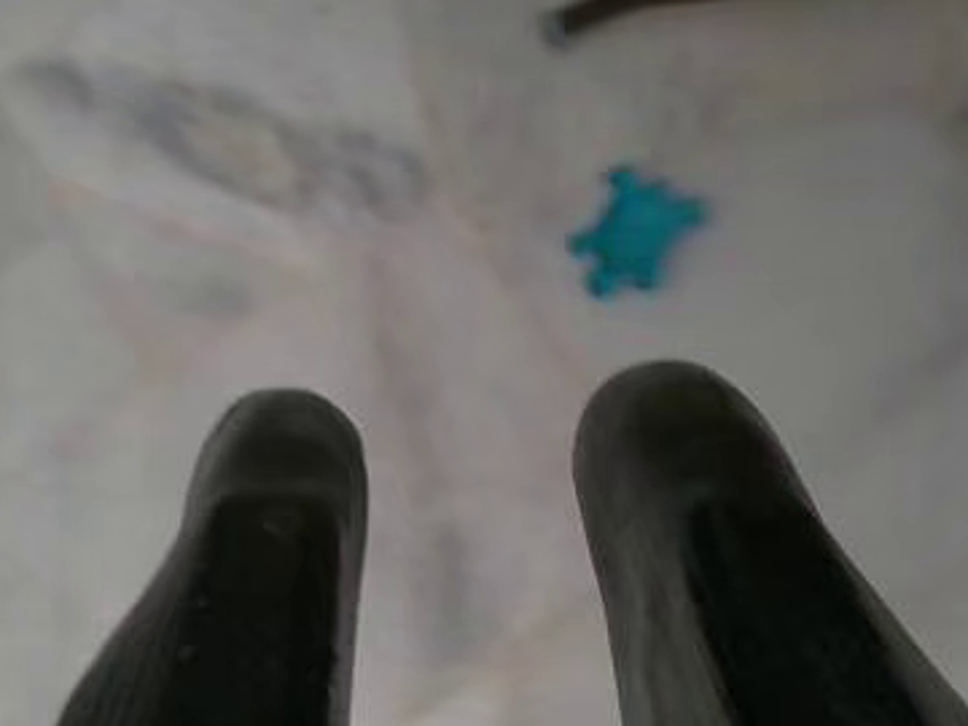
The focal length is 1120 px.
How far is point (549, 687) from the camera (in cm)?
71.1
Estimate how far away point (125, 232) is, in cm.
87.4
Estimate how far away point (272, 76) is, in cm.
88.1
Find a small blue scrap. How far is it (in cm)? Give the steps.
Location: (633, 232)
Edge pixels: (596, 296), (666, 178)
Size in pixels = sqrt((666 - 596)^2 + (296 - 178)^2) = 137 px
Real size ≈ 10.0 cm
Distance = focal length * real size / size in pixels = 1120 * 10.0 / 137 = 81.8 cm
